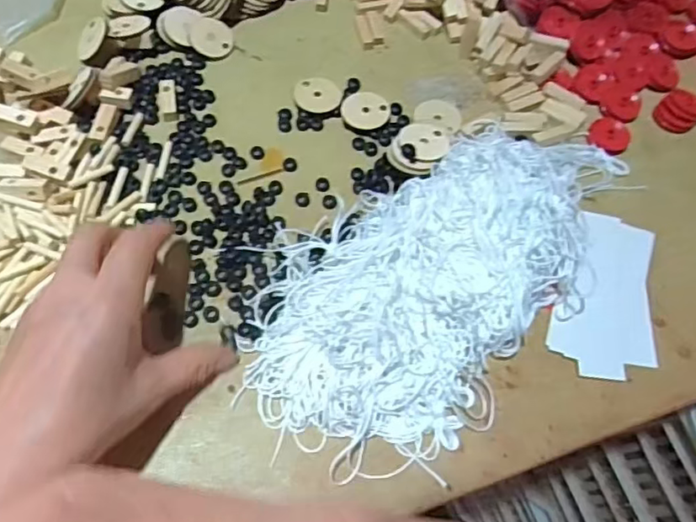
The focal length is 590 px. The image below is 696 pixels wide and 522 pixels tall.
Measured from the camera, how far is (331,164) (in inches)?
16.06

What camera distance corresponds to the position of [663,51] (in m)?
0.47

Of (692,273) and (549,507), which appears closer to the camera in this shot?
(692,273)

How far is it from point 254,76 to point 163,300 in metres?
0.19

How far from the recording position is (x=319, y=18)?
0.47m

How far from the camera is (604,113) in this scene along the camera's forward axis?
440 mm

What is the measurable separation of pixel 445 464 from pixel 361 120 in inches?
9.28

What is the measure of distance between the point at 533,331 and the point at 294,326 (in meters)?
0.14

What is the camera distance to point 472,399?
1.106 ft

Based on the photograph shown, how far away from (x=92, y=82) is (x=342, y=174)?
0.607 ft

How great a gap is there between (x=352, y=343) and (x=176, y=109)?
0.22 metres

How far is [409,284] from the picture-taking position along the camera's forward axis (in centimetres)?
34.9

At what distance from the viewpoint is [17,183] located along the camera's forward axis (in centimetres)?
36.5

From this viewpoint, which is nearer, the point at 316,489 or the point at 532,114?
the point at 316,489

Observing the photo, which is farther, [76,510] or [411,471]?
[411,471]

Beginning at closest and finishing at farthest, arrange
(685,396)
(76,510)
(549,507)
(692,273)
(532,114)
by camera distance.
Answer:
(76,510) < (685,396) < (692,273) < (532,114) < (549,507)

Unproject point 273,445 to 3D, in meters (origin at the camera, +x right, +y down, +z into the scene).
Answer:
(-0.041, 0.102, 0.322)

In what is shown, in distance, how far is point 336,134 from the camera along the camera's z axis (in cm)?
42.0

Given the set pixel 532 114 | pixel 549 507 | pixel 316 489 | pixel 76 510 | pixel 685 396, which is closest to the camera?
pixel 76 510

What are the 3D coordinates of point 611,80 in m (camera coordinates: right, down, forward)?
(0.192, -0.132, 0.446)

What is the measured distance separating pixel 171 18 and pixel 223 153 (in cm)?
12.2

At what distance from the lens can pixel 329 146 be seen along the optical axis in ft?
1.36

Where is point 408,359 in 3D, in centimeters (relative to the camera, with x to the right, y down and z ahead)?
(3.3, 5.5, 33.1)
